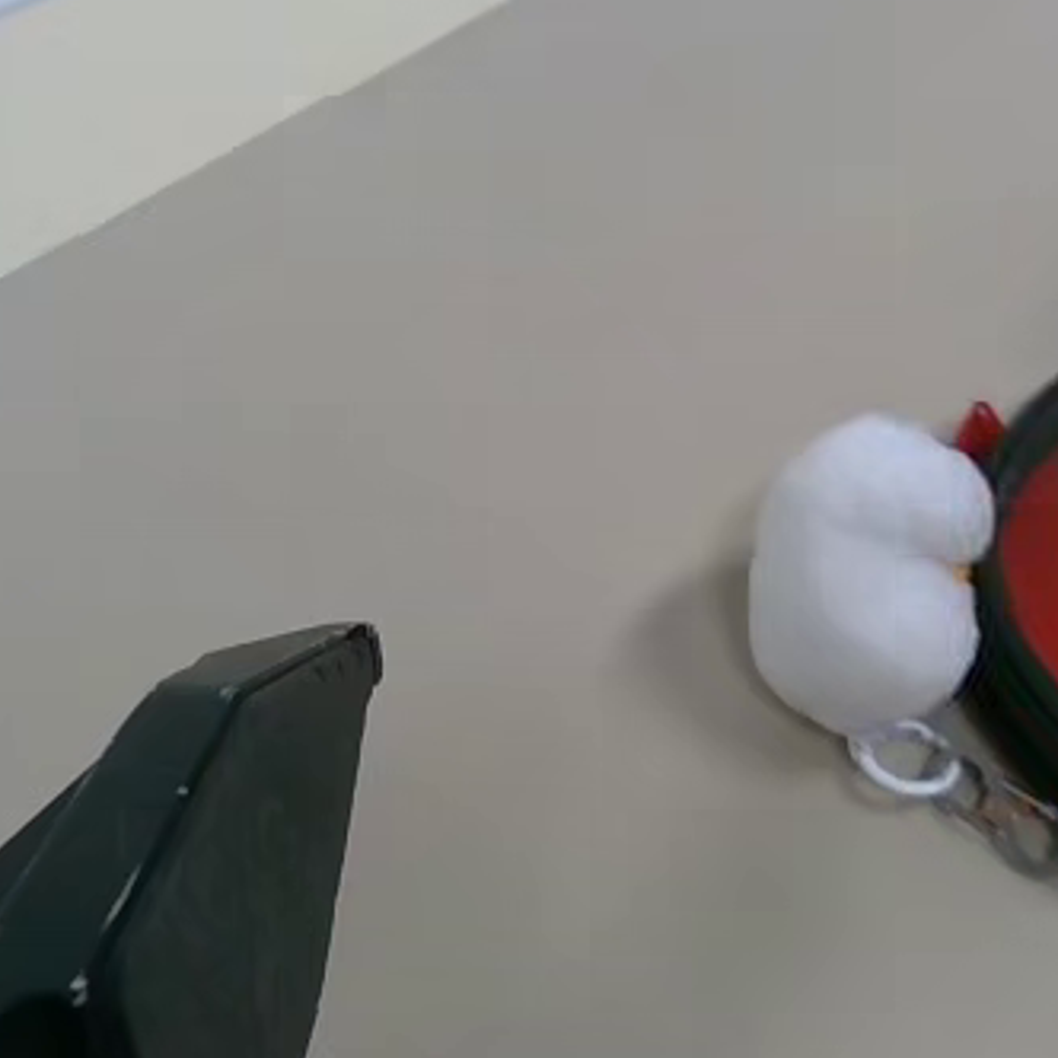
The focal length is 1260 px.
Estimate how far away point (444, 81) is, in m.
0.467
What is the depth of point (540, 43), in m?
0.486
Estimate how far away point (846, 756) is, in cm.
24.4
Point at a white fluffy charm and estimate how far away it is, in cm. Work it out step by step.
Position in the image: (871, 530)
Edges: (847, 734), (889, 418)
Size in pixels = sqrt((889 - 847)^2 + (734 - 418)^2) = 319 px
True size: about 6.2 cm
Distance from the camera = focal length * true size / size in pixels = 1260 * 6.2 / 319 = 24.5 cm
